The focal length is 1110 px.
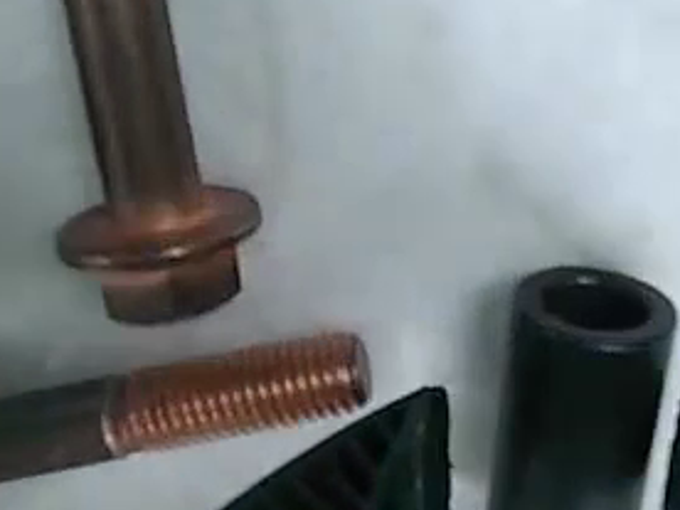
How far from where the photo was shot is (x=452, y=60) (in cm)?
11.8

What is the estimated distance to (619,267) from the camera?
4.97 inches

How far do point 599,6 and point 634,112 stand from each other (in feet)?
0.040

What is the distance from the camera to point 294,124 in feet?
0.409

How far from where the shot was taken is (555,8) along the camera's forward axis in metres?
0.114

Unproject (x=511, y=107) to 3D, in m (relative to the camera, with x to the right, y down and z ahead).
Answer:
(0.018, -0.016, 0.120)

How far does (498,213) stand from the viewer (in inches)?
4.94

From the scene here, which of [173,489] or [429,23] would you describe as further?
[173,489]

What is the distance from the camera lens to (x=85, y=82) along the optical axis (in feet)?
0.389

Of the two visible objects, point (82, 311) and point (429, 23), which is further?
point (82, 311)

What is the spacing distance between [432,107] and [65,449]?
56 millimetres

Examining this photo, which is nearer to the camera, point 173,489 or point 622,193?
point 622,193

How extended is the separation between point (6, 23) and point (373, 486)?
60 millimetres

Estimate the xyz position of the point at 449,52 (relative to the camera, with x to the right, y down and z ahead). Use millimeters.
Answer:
(12, -22, 118)

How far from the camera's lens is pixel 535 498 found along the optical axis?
0.122 m

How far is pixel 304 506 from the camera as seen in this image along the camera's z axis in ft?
0.358

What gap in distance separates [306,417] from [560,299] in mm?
32

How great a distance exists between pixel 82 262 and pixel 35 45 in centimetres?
2.3

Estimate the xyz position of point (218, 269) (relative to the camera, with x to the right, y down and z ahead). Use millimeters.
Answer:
(-13, 2, 126)

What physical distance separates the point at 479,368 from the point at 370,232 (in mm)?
22

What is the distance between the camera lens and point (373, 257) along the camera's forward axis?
0.428 feet
